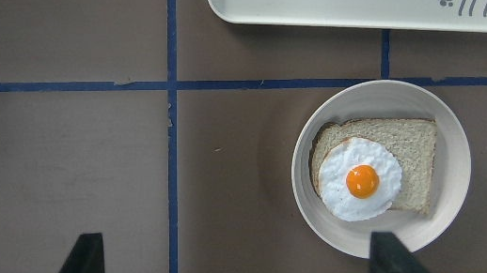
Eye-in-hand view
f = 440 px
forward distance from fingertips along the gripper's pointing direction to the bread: 0.323 m.
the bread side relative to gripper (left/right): Right.
